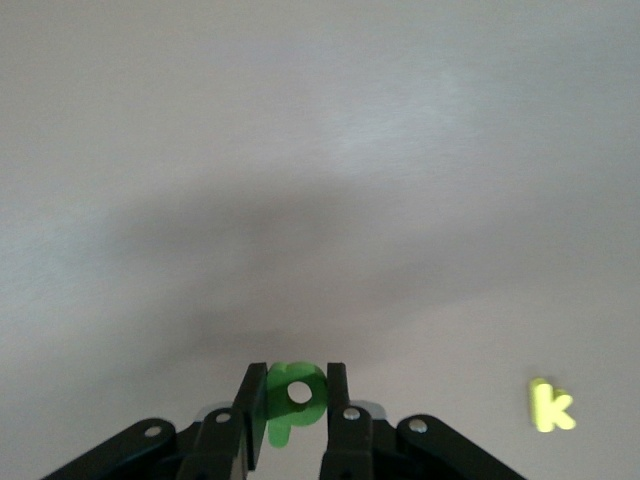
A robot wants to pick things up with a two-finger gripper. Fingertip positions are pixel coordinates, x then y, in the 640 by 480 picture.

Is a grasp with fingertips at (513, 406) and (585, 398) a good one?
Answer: Yes

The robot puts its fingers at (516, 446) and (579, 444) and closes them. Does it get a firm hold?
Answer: No

